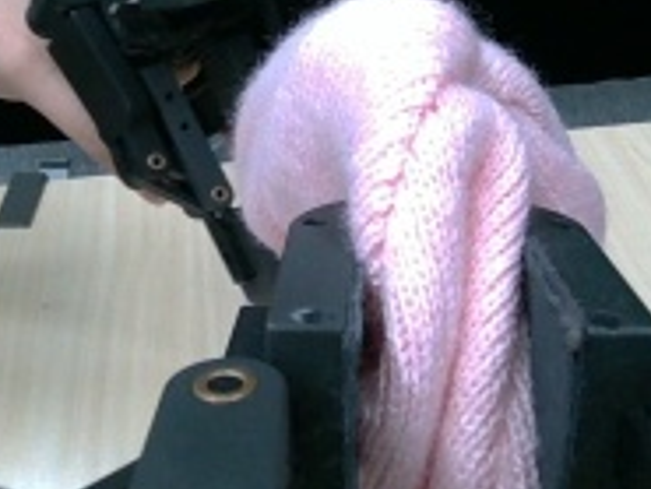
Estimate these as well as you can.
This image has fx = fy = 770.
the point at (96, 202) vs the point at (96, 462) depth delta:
112 mm
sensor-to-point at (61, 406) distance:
382 mm
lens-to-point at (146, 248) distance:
449 mm
